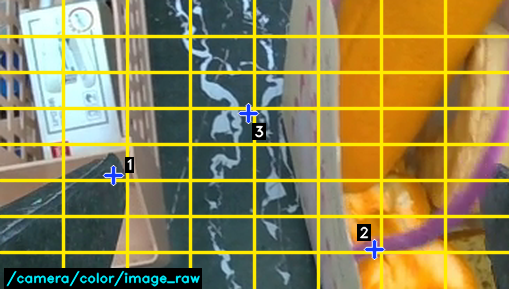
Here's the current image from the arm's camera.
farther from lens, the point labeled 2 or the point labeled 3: point labeled 3
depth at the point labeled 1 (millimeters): 150
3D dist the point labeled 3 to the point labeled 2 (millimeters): 183
